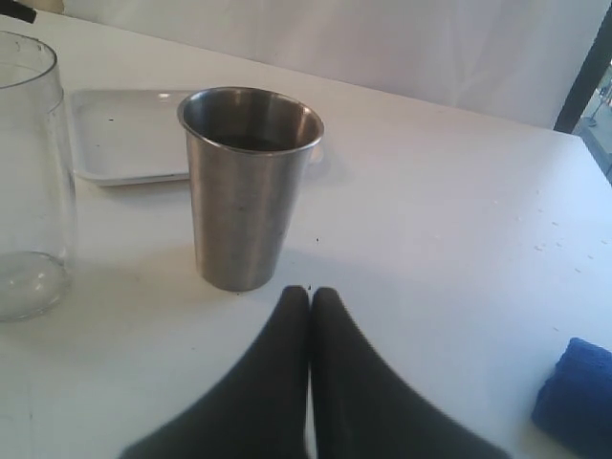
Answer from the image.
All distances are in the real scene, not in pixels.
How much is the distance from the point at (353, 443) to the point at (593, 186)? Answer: Around 24.6 in, point to point.
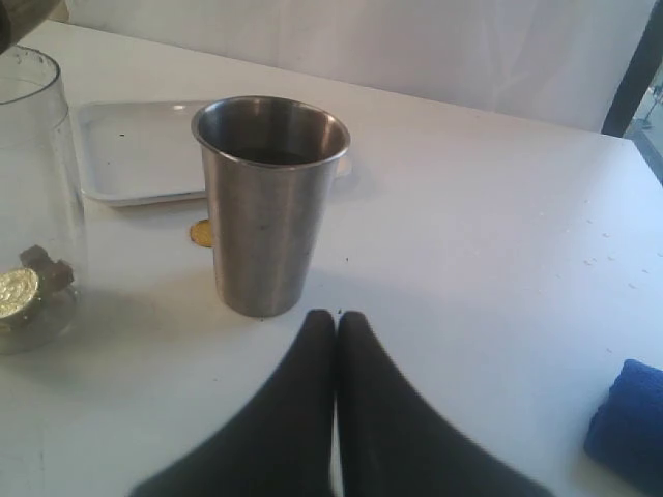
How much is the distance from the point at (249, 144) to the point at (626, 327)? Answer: Around 12.1 in, point to point.
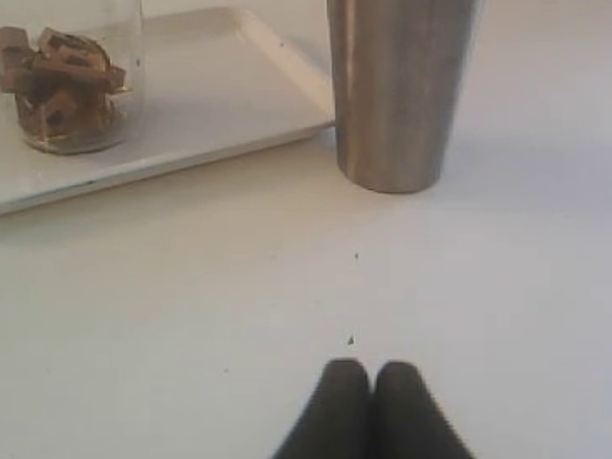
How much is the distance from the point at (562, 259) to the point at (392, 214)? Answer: Around 3.6 in, point to point.
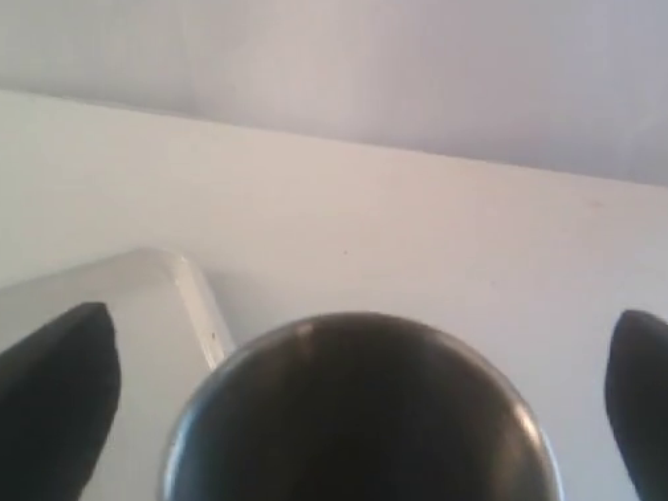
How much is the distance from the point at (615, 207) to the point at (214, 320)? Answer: Around 10.3 in, point to point.
